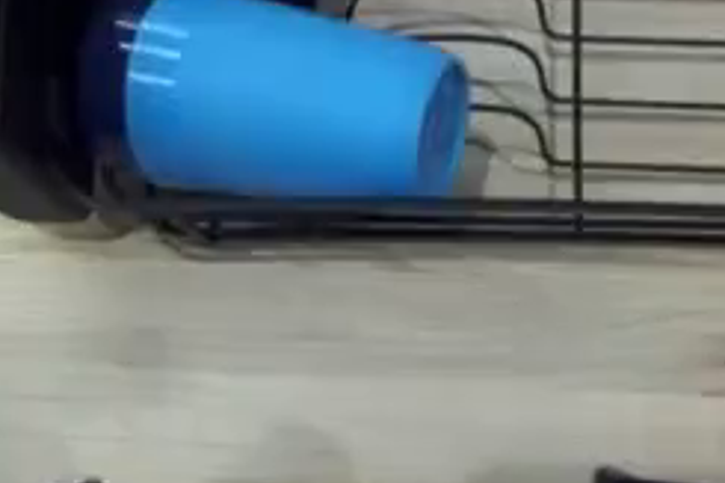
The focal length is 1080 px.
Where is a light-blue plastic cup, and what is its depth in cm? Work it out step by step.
Position in the image: (258, 99)
Edge pixels: (84, 60), (460, 154)
Size in pixels = sqrt((460 - 84)^2 + (154 - 60)^2) = 388 px
True size ≈ 13.2 cm
Depth = focal length * true size / size in pixels = 1080 * 13.2 / 388 = 36.7 cm
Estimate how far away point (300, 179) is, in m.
0.367
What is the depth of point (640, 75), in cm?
45.6
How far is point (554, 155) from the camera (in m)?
0.452
